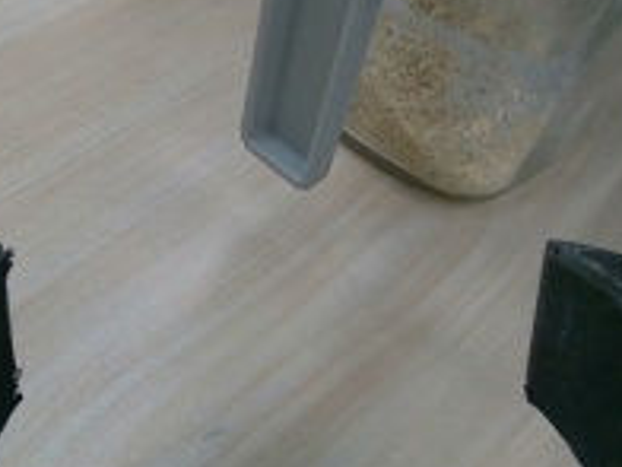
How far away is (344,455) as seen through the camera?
0.465 ft

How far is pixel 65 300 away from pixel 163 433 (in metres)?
0.039

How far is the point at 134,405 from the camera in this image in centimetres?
14.0

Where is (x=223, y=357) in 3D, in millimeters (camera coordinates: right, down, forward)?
(-20, 27, 150)

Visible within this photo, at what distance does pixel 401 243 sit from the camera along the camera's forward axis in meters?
0.178

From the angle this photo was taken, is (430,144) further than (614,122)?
No

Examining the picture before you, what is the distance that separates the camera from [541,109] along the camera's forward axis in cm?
16.7

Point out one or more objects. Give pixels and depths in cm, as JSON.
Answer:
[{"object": "jar", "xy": [480, 71], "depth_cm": 15.7}]

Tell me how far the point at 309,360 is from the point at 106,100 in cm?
9.7

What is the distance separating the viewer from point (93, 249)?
0.529 ft

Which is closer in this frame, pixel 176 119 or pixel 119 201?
pixel 119 201

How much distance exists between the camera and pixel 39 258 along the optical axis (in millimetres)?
157

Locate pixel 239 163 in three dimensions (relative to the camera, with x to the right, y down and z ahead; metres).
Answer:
(-0.020, -0.019, 0.186)

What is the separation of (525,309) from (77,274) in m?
0.106

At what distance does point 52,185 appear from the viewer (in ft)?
0.561

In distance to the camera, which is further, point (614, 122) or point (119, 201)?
point (614, 122)

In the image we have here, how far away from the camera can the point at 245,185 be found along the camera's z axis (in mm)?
181

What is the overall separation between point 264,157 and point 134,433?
0.065 metres
